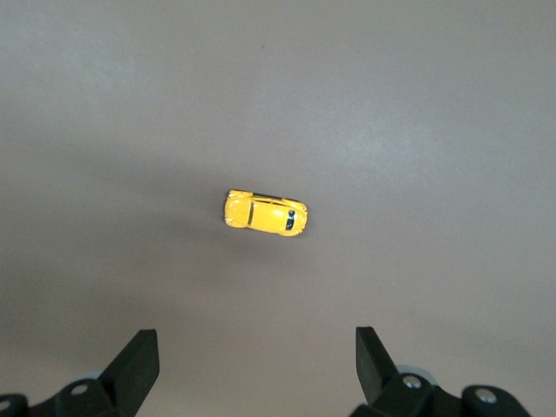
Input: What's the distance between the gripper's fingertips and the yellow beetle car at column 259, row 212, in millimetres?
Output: 252 millimetres
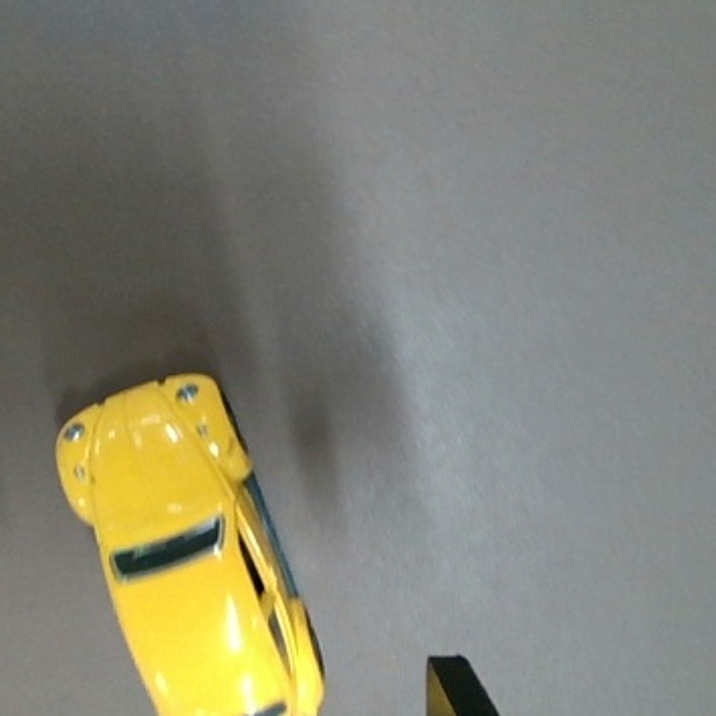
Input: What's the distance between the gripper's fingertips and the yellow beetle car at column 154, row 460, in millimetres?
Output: 48 millimetres
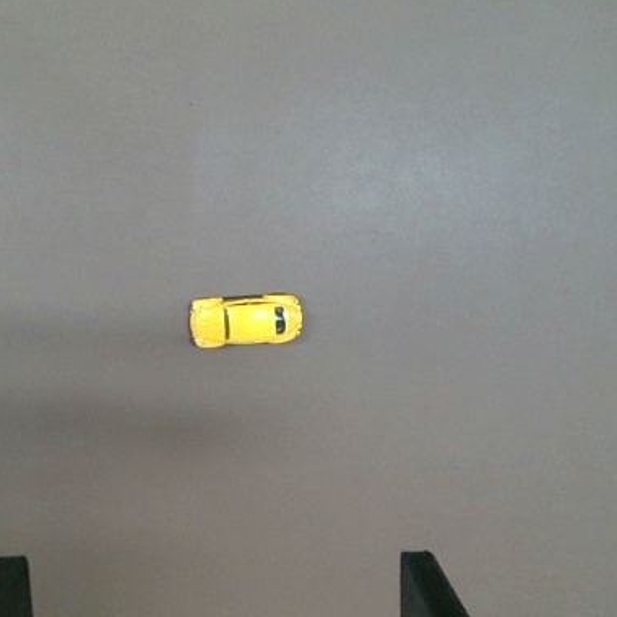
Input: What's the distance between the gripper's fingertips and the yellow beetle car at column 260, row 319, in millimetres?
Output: 418 millimetres
